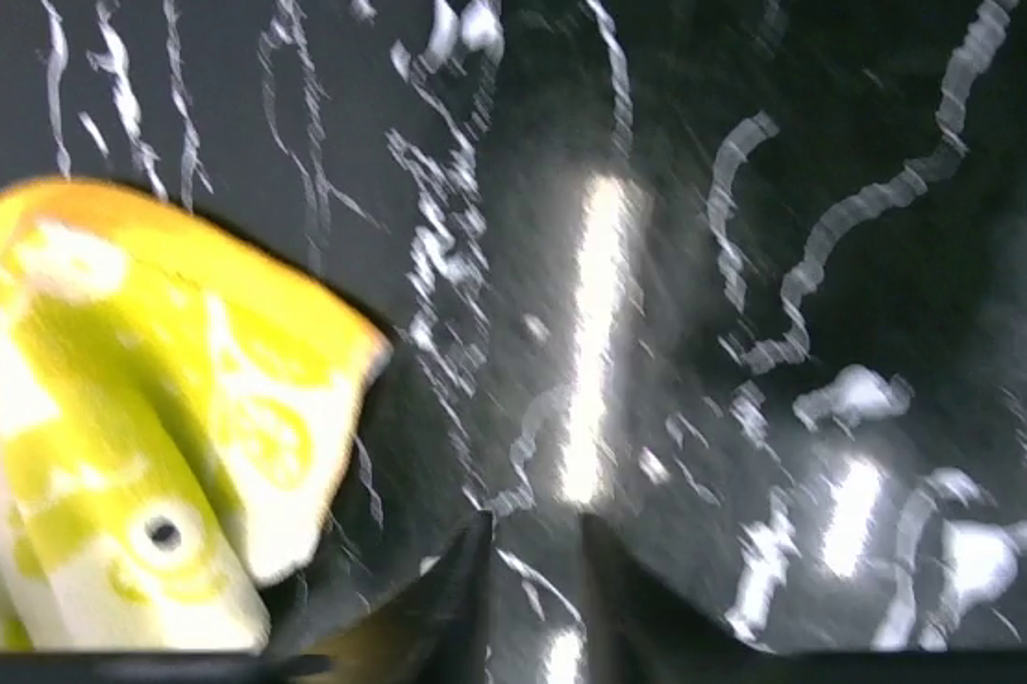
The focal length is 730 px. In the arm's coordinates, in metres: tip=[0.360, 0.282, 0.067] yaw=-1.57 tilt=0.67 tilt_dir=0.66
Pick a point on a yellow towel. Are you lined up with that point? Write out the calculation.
Yellow towel: at (169, 381)
Going straight down, the gripper lands at: (626, 442)
Offset right in the image ≈ -0.162 m
Offset up in the image ≈ 0.002 m
Image right, in the arm's axes = (cos(yaw), sin(yaw)) = (cos(-1.57), sin(-1.57)) = (0.001, -1.000)
Image up, in the arm's axes = (-sin(yaw), cos(yaw)) = (1.000, 0.001)
Move = offset right · image right + offset up · image up = -0.162 · (0.001, -1.000) + 0.002 · (1.000, 0.001) = (0.002, 0.162) m
New position = tip + move = (0.360, 0.282) + (0.002, 0.162) = (0.362, 0.444) m
Distance to move = √(0.002² + 0.162²) = 0.162 m
Lined up (within 0.02 m)? 0.162 ≥ 0.02, so no
